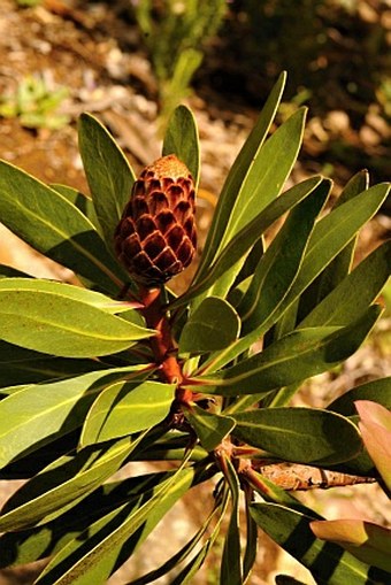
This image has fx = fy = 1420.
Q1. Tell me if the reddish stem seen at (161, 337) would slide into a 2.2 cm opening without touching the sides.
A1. yep

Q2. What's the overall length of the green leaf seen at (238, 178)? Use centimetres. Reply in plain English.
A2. The physical length of the green leaf seen at (238, 178) comes to roughly 8.8 cm.

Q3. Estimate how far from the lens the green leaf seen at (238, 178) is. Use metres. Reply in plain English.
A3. From the viewpoint of this photo, the green leaf seen at (238, 178) is 0.548 m away.

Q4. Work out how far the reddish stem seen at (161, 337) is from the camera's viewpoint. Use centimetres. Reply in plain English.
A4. The depth of the reddish stem seen at (161, 337) is 60.2 cm.

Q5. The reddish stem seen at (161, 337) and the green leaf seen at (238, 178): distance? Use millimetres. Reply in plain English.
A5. From the reddish stem seen at (161, 337) to the green leaf seen at (238, 178) it is 89 mm.

